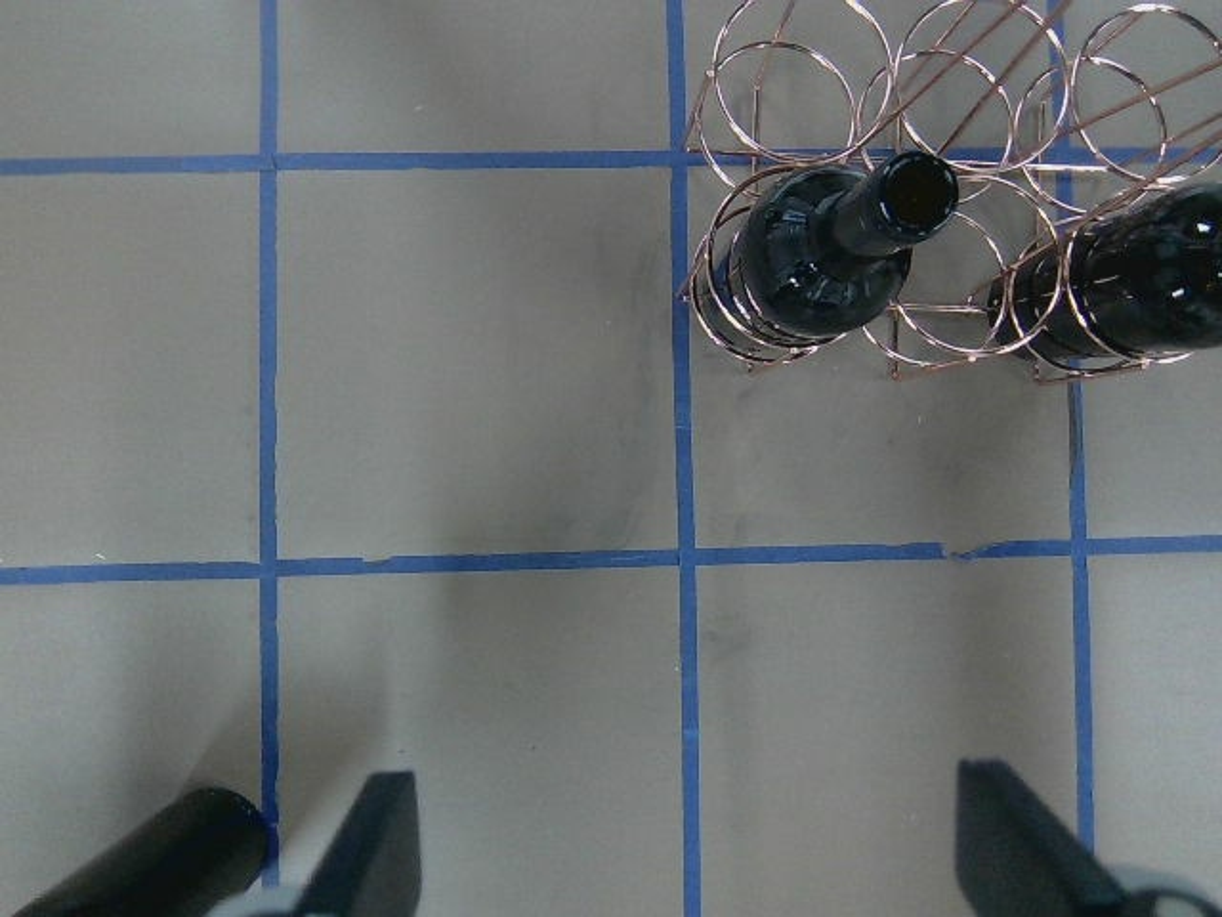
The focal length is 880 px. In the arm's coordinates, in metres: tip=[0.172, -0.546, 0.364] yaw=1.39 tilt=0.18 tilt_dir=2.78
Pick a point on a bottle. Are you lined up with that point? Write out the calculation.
Bottle: pixel (816, 262)
Where the gripper would land: (620, 607)
Offset right in the image ~ 0.073 m
Offset up in the image ~ 0.149 m
Image right, in the arm's axes = (cos(yaw), sin(yaw)) = (cos(1.39), sin(1.39)) = (0.180, 0.984)
Image up, in the arm's axes = (-sin(yaw), cos(yaw)) = (-0.984, 0.180)
Move = offset right * image right + offset up * image up = 0.073 * (0.180, 0.984) + 0.149 * (-0.984, 0.180) = (-0.133, 0.099) m
Target = tip + move = (0.172, -0.546) + (-0.133, 0.099) = (0.039, -0.447) m
Distance to move = sqrt((-0.133)**2 + 0.099**2) = 0.166 m
Lined up (within 0.02 m)? 0.166 >= 0.02, so no
